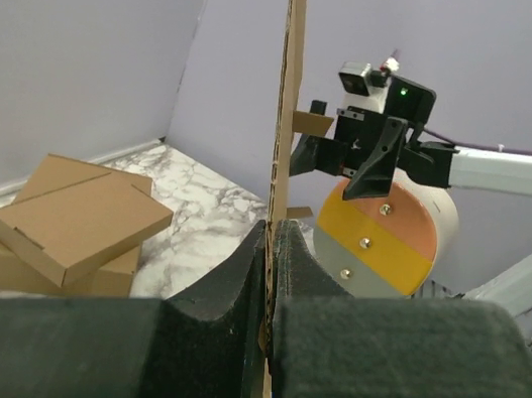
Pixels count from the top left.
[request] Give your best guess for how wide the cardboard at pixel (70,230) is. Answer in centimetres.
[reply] About 20.4 centimetres.
